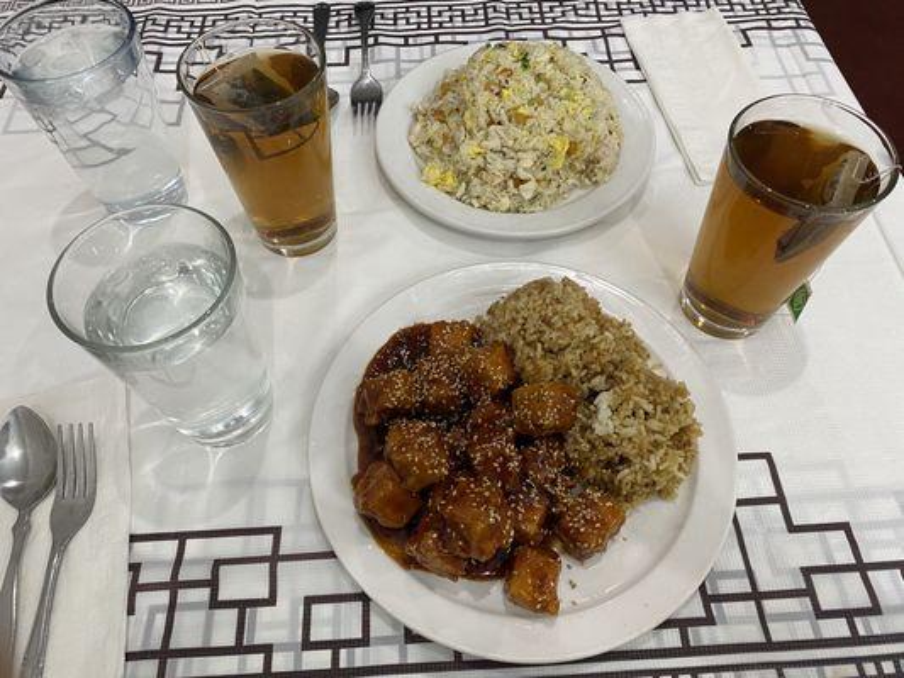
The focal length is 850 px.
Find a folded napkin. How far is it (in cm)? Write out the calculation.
Location: (694, 80)
Endpoints: (674, 14), (714, 177)
Size in pixels = √((714 - 674)² + (177 - 14)²) = 168 px
Actual size ≈ 13.1 cm
Distance = focal length × actual size / size in pixels = 850 × 13.1 / 168 = 66.3 cm
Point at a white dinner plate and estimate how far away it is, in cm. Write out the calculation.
Location: (584, 589)
Endpoints: (319, 392), (703, 578)
Size in pixels = √((703 - 319)² + (578 - 392)²) = 427 px
Actual size ≈ 22.1 cm
Distance = focal length × actual size / size in pixels = 850 × 22.1 / 427 = 44.0 cm
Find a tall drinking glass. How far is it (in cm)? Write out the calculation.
Location: (167, 317)
Endpoints: (95, 224), (253, 433)
Size in pixels = √((253 - 95)² + (433 - 224)²) = 262 px
Actual size ≈ 14.8 cm
Distance = focal length × actual size / size in pixels = 850 × 14.8 / 262 = 48.0 cm
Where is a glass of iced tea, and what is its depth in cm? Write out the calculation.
Location: (782, 207)
Endpoints: (699, 327), (848, 107)
Size in pixels = √((848 - 699)² + (327 - 107)²) = 266 px
Actual size ≈ 15.4 cm
Distance = focal length × actual size / size in pixels = 850 × 15.4 / 266 = 49.2 cm
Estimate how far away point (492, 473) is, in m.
0.447
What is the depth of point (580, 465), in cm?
46.5
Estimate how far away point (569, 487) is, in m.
0.460
